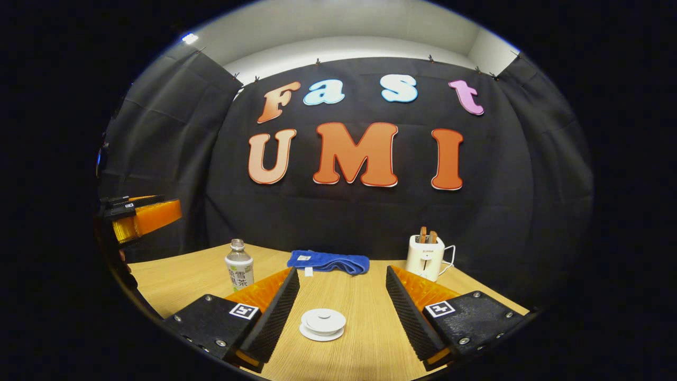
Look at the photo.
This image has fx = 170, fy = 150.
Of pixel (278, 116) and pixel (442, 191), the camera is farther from pixel (278, 116).
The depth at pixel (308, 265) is 61 centimeters.
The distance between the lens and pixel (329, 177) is 73 centimeters.
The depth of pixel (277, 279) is 12 centimeters.
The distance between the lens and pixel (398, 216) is 67 centimeters.
